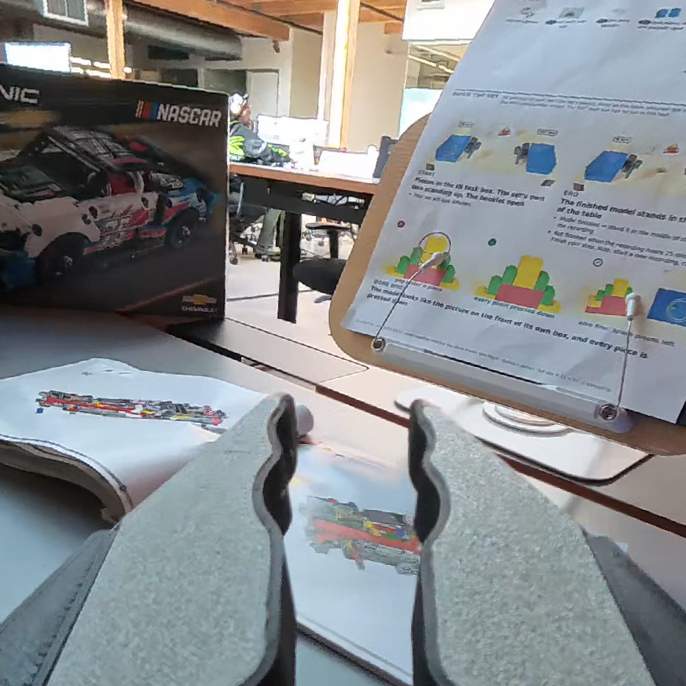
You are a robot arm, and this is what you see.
The estimated depth of the spot at pixel <623, 679> from the camera is 6.6cm.
The picture puts the spot at pixel <218, 571> at a depth of 8.3cm.
Looking at the spot at pixel <355, 588> and the spot at pixel <148, 142>, what sits nearer the lens is the spot at pixel <355, 588>.
In camera coordinates, the spot at pixel <192, 230> has a depth of 84.0cm.
The z-distance from the camera to the spot at pixel <93, 537> is 9.0cm.
